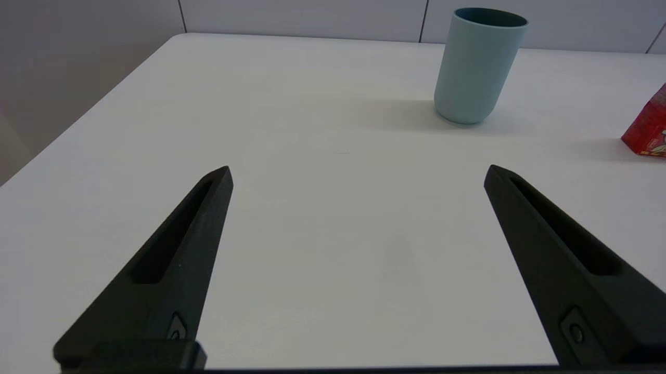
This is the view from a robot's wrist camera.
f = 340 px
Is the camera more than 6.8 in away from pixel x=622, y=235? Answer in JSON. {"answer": true}
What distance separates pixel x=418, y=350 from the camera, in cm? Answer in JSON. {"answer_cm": 18.1}
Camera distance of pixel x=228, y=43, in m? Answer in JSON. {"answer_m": 0.533}
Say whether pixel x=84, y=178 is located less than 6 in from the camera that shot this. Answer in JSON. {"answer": false}
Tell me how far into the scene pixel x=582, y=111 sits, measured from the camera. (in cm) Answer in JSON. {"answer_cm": 40.8}
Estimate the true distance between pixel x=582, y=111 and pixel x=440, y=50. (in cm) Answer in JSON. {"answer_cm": 24.0}
